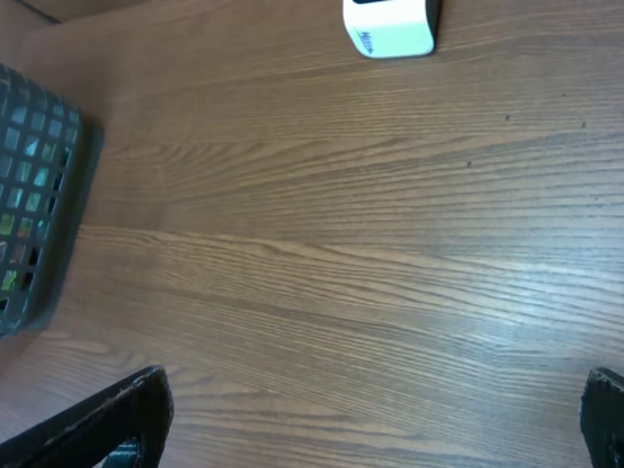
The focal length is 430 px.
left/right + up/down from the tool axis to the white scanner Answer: Right by 15 millimetres, then up by 85 millimetres.
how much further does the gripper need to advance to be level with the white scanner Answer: Roughly 396 millimetres.
